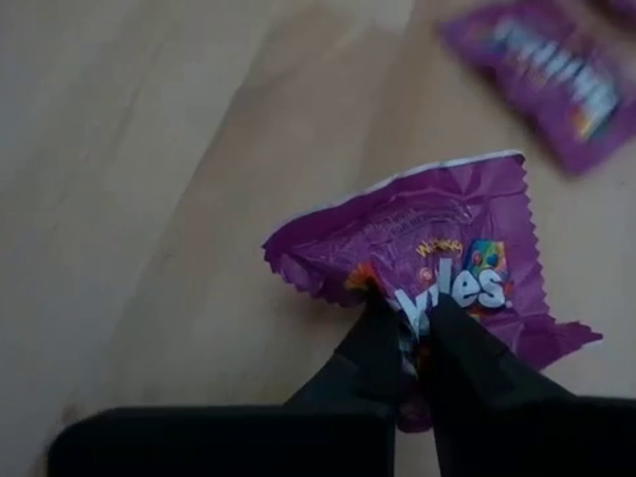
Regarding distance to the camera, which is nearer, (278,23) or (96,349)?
(96,349)

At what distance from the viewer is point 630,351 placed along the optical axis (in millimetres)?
122

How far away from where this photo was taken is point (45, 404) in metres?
0.10

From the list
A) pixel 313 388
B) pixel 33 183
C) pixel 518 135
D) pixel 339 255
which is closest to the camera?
pixel 313 388

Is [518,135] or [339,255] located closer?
[339,255]

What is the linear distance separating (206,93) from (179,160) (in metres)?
0.03

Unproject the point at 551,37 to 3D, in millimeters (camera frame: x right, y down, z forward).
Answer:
(95, -82, 166)

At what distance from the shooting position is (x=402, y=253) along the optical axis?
0.342 feet

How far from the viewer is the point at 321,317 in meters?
0.12

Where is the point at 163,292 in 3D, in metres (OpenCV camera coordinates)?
(-0.040, 0.014, 0.116)

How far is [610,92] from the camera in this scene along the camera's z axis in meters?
0.15

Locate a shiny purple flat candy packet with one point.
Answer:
[441, 259]

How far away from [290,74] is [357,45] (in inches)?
1.17

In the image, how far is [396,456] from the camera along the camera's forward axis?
0.10m

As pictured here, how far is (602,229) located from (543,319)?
0.05m

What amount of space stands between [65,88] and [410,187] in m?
0.11

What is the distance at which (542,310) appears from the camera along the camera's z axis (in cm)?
11.4

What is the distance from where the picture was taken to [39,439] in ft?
0.33
